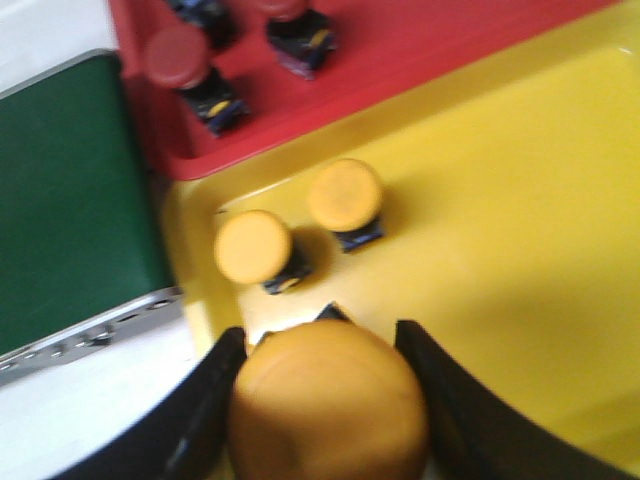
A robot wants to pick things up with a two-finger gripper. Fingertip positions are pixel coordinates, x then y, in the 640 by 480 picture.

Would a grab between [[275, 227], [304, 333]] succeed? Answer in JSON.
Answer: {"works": false, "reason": "misses"}

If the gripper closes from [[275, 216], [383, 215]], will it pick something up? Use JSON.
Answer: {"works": false, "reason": "blocked"}

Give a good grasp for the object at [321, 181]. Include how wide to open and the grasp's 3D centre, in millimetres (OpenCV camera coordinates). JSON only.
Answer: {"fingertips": [[347, 146], [356, 271]], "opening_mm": 73, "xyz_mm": [20, -12, 280]}

